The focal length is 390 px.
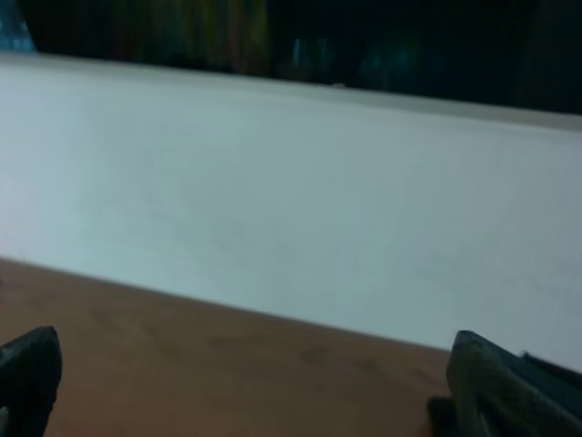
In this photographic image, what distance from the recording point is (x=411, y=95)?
0.673 meters

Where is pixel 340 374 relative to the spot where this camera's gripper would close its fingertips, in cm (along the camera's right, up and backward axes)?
(7.7, -18.6, -47.1)

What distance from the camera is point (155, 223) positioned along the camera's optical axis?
657 millimetres

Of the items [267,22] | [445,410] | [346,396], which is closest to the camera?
[445,410]

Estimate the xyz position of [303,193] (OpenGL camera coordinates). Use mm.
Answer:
(18, 39, -616)

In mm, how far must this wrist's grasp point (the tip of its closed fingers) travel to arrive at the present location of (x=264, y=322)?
583

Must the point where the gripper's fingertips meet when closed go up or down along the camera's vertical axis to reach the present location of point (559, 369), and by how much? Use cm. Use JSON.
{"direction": "down", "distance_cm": 12.5}

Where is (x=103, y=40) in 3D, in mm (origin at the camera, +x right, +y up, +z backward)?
(-347, 329, -694)

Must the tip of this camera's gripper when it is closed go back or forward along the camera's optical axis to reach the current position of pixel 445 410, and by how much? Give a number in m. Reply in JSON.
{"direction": "forward", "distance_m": 0.391}

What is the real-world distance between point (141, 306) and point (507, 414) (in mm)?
645

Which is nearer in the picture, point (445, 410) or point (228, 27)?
point (445, 410)

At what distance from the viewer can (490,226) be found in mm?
603

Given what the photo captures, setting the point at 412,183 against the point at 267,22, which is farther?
the point at 267,22

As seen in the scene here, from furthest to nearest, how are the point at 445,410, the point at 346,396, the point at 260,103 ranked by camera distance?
the point at 260,103 > the point at 346,396 > the point at 445,410

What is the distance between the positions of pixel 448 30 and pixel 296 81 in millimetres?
250

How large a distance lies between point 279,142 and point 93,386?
0.416m

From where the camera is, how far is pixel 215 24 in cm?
67.0

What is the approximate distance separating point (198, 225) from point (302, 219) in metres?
0.174

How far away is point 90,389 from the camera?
18.13 inches

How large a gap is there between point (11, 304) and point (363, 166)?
59.2 cm

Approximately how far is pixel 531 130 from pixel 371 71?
253 millimetres

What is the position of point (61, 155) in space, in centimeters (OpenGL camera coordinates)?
(-39.4, 10.7, -63.9)

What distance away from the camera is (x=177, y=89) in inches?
23.25

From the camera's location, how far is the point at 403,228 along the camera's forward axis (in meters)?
0.616

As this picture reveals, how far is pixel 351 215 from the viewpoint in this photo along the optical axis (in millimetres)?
618

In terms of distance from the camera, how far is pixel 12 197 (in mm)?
672

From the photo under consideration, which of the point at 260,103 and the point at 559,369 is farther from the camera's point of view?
the point at 260,103
